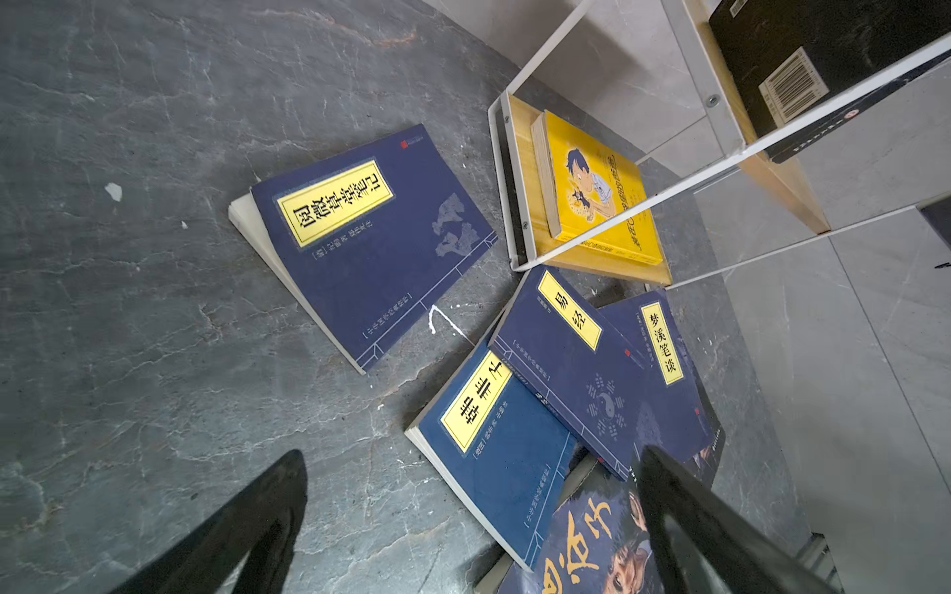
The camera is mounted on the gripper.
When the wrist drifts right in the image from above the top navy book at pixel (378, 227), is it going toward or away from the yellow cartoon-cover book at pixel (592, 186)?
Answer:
toward
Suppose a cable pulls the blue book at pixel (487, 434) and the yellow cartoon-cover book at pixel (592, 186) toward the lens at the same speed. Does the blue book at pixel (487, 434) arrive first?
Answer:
yes
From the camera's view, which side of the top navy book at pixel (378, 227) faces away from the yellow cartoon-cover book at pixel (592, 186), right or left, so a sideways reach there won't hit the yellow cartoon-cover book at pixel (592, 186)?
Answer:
left
